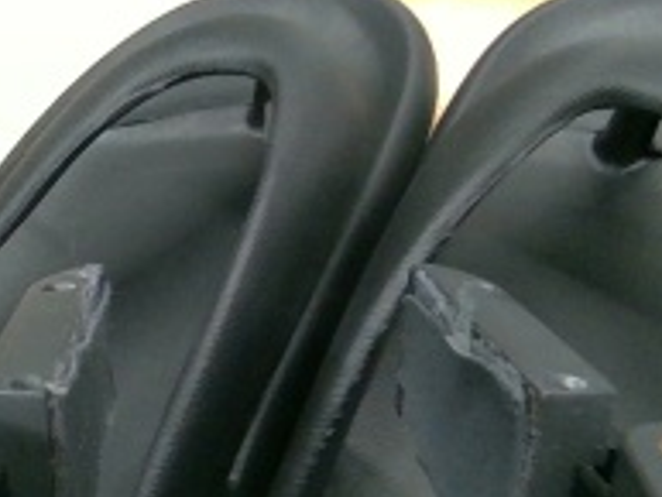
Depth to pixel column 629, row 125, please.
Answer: 7.3 in
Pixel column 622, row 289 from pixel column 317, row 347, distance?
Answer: 3.2 in
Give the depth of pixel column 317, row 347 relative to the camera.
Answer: 4.8 in
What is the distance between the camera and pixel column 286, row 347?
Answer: 4.6 in
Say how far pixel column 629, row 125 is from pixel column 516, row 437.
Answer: 5.1 in
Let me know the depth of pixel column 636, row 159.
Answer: 7.4 in
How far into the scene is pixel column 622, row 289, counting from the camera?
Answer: 6.8 in
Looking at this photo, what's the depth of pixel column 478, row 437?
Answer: 3.2 in
